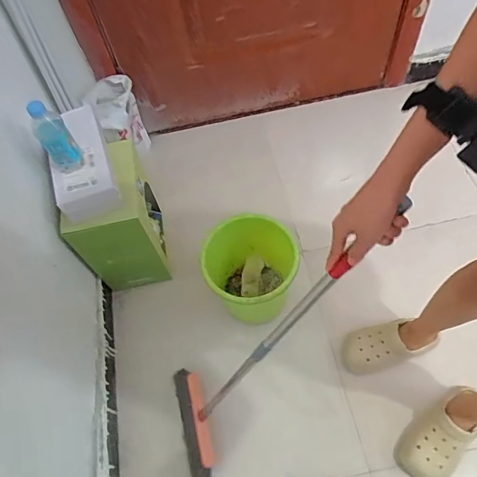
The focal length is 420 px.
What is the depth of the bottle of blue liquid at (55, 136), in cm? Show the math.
Endpoints: (32, 100), (75, 170)
Actual size: about 16.8 cm
Apparent size = sqrt((75 - 32)^2 + (170 - 100)^2) = 82 px
Distance = focal length * actual size / apparent size = 420 * 16.8 / 82 = 86.0 cm
